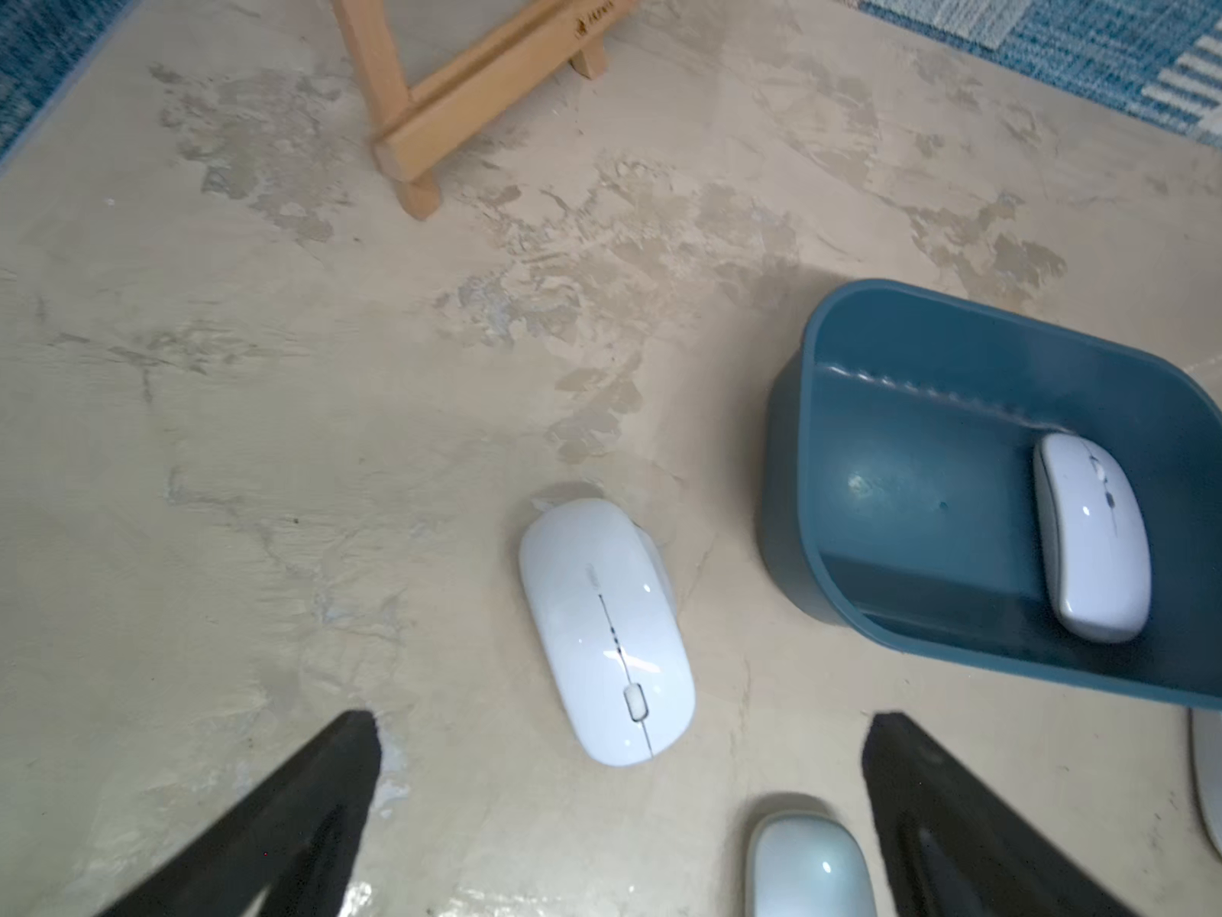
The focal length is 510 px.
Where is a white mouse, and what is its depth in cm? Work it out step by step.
Position in the image: (1092, 529)
Edges: (1042, 543), (1145, 530)
Size in the image = √((1145 − 1042)² + (543 − 530)²) = 104 px
True size ≈ 5.6 cm
Depth = focal length × true size / size in the image = 510 × 5.6 / 104 = 27.5 cm
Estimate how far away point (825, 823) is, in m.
0.23
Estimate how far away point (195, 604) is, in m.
0.21
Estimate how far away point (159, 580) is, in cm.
21.5
